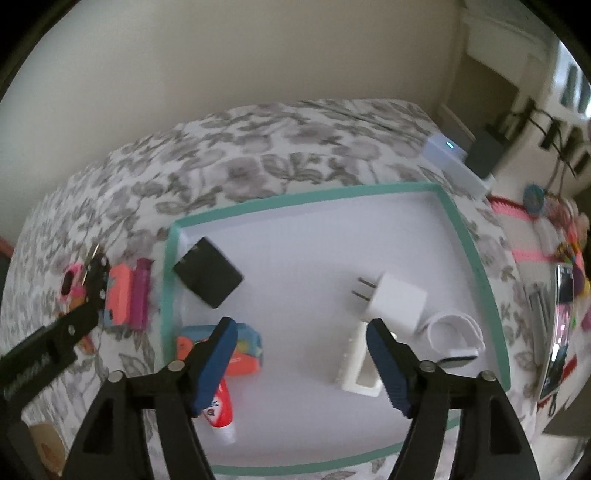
Of the two, the spot at (286, 344) and the spot at (375, 178), the farther is the spot at (375, 178).
The spot at (372, 225) sits deeper in the scene than the spot at (453, 365), by 0.080 m.
The depth of the spot at (426, 340) is 0.155 m.
The spot at (147, 151) sits 0.321 m from the camera.
From the lens, the spot at (382, 77) is about 0.335 m away.
